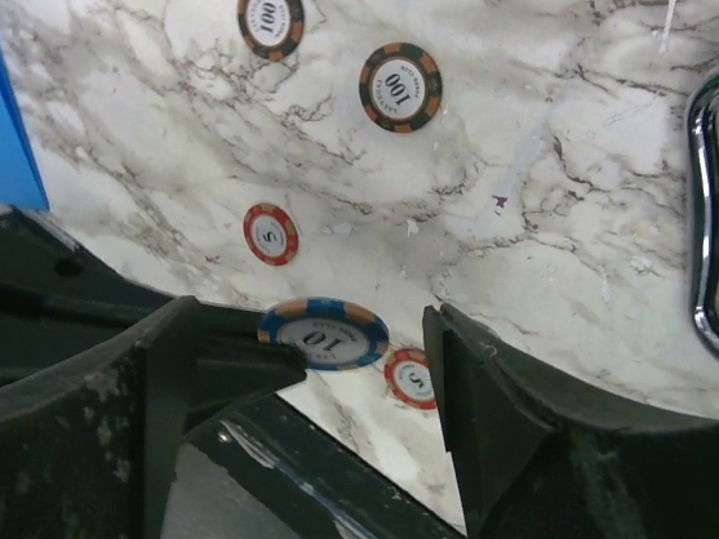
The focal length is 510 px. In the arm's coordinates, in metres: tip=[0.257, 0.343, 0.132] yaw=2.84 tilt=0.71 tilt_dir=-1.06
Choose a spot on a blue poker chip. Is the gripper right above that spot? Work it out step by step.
Blue poker chip: at (338, 335)
Spot straight below the gripper: (453, 205)
Offset right in the image ≈ 0.008 m (measured in the arm's xy plane; from this camera angle, the point appears left of the landing spot)
Offset up in the image ≈ -0.005 m
Image right, in the arm's axes = (cos(yaw), sin(yaw)) = (cos(2.84), sin(2.84)) = (-0.955, 0.297)
Image up, in the arm's axes = (-sin(yaw), cos(yaw)) = (-0.297, -0.955)
Move = offset right × image right + offset up × image up = 0.008 × (-0.955, 0.297) + (-0.005) × (-0.297, -0.955) = (-0.006, 0.007) m
Target = tip + move = (0.257, 0.343) + (-0.006, 0.007) = (0.251, 0.350) m
Distance to move = √((-0.006)² + 0.007²) = 0.009 m
Lined up (within 0.02 m)? 0.009 < 0.02, so yes
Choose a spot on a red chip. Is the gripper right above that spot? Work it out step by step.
Red chip: at (270, 231)
Spot straight below the gripper: (453, 205)
Offset right in the image ≈ -0.111 m
Offset up in the image ≈ -0.034 m
Image right, in the arm's axes = (cos(yaw), sin(yaw)) = (cos(2.84), sin(2.84)) = (-0.955, 0.297)
Image up, in the arm's axes = (-sin(yaw), cos(yaw)) = (-0.297, -0.955)
Move = offset right × image right + offset up × image up = -0.111 × (-0.955, 0.297) + (-0.034) × (-0.297, -0.955) = (0.116, 0.000) m
Target = tip + move = (0.257, 0.343) + (0.116, 0.000) = (0.373, 0.343) m
Distance to move = √(0.116² + 0.000²) = 0.116 m
Lined up (within 0.02 m)? 0.116 ≥ 0.02, so no
